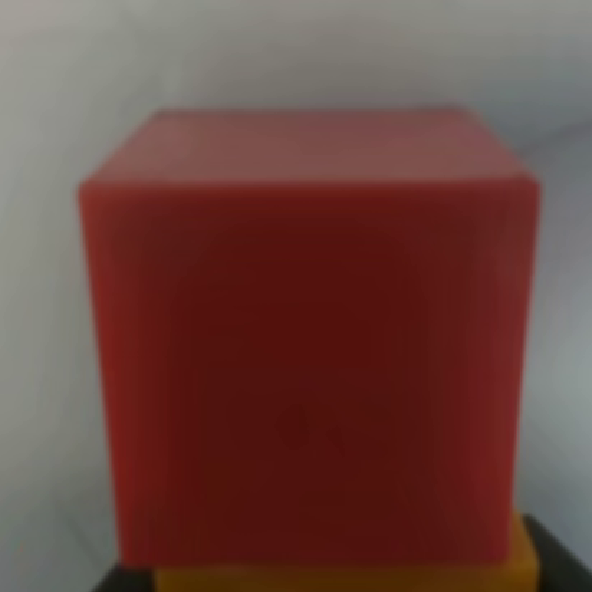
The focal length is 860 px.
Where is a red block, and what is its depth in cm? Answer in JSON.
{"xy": [313, 276], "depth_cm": 7.7}
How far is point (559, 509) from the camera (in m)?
0.137
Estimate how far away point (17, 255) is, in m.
0.117
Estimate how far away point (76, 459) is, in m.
0.131
